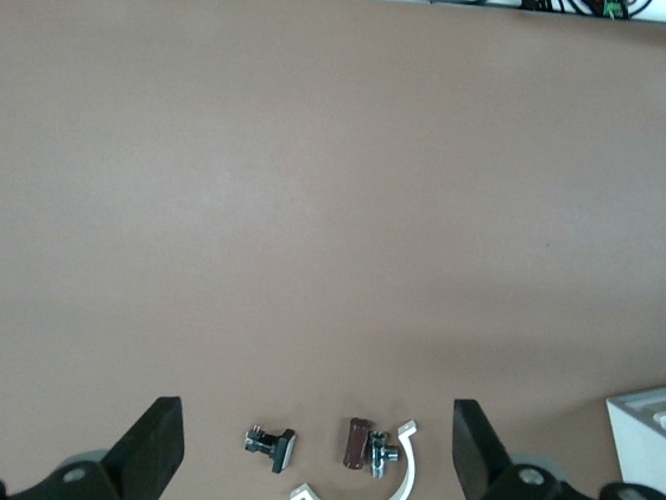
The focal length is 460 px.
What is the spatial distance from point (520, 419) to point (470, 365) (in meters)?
0.104

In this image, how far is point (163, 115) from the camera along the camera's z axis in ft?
2.119

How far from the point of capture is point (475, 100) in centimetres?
62.5

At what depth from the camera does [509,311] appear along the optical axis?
628 millimetres

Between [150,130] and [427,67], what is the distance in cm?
39.5

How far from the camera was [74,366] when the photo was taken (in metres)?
0.659

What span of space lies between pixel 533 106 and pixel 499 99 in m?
0.048

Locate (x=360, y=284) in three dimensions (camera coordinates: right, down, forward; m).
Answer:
(0.038, 0.048, 0.638)

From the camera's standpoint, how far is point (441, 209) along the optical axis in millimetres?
630

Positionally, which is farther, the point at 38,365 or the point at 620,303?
the point at 38,365

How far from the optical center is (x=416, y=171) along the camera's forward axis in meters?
0.631

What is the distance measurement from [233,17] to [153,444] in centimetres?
63.8

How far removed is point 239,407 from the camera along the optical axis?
65.0 centimetres

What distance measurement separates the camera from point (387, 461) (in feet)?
2.093

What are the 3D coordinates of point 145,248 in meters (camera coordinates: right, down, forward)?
(-0.263, -0.002, 0.652)

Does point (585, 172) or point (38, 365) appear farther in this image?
point (38, 365)

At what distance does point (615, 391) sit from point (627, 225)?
0.759 ft

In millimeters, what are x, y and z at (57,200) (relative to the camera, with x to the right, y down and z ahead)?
(-388, -70, 656)

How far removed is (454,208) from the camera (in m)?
0.629

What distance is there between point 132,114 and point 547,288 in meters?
0.626

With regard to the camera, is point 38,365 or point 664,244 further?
point 38,365
